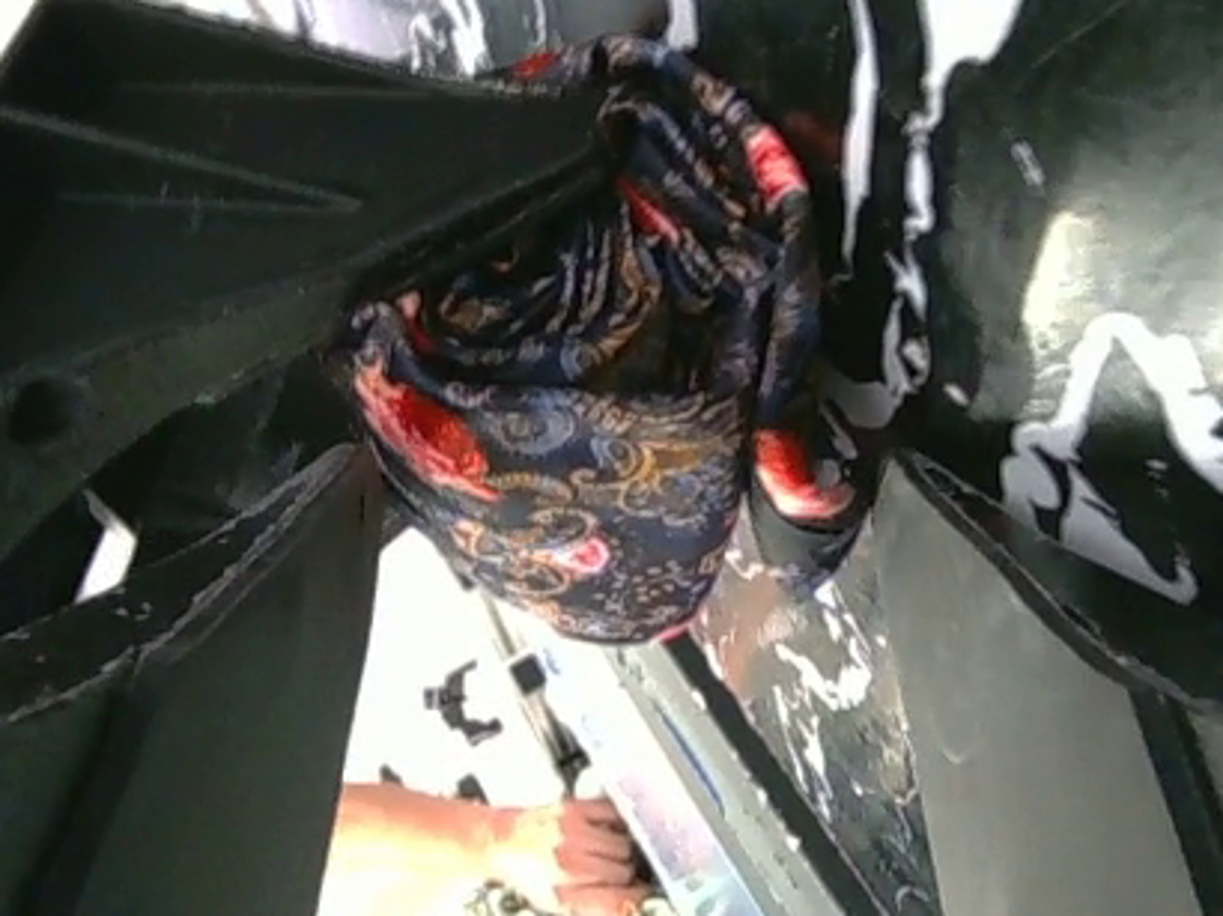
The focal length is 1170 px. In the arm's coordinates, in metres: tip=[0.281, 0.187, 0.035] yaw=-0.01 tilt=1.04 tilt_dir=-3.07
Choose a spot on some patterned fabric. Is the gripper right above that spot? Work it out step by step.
Patterned fabric: at (580, 407)
Spot straight below the gripper: (627, 469)
Offset right in the image: about -0.002 m
Offset up in the image: about 0.016 m
Image right, in the arm's axes = (cos(yaw), sin(yaw)) = (cos(-0.01), sin(-0.01)) = (1.000, -0.010)
Image up, in the arm's axes = (-sin(yaw), cos(yaw)) = (0.010, 1.000)
Move = offset right * image right + offset up * image up = -0.002 * (1.000, -0.010) + 0.016 * (0.010, 1.000) = (-0.002, 0.016) m
Goal = tip + move = (0.281, 0.187) + (-0.002, 0.016) = (0.279, 0.203) m
Length of the move = sqrt((-0.002)^2 + 0.016^2) = 0.016 m
Lined up (within 0.02 m)? 0.016 < 0.02, so yes
